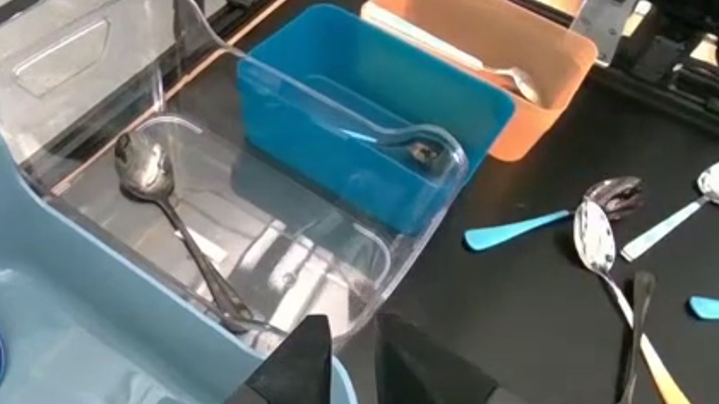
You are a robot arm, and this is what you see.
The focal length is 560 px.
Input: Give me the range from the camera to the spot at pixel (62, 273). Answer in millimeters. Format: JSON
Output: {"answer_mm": 307}
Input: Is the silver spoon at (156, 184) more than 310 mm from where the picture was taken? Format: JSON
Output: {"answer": true}
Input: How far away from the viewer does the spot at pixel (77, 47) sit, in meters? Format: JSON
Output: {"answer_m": 0.335}
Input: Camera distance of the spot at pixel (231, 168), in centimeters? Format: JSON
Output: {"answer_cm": 42.1}
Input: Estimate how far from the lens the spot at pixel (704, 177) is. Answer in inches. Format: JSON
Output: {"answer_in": 20.7}
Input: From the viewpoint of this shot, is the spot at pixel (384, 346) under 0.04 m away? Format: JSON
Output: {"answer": false}
